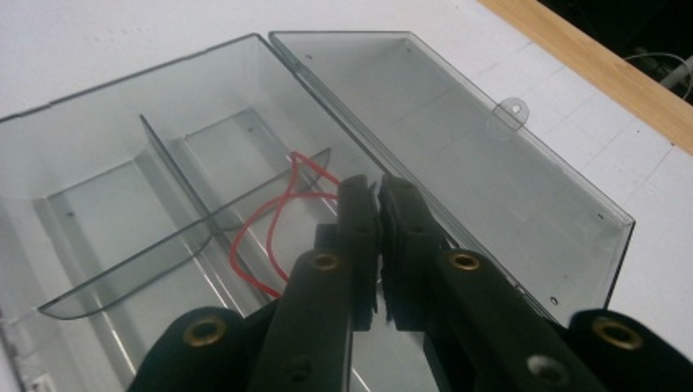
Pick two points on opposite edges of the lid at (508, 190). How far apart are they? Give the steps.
Actual span ≈ 21.5 cm
Opposite edges: (353, 33), (609, 293)
Span in pixels = √((609 − 353)² + (293 − 33)²) = 365 px
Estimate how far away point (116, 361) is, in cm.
12.7
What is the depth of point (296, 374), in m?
0.048
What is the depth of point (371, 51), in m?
0.239
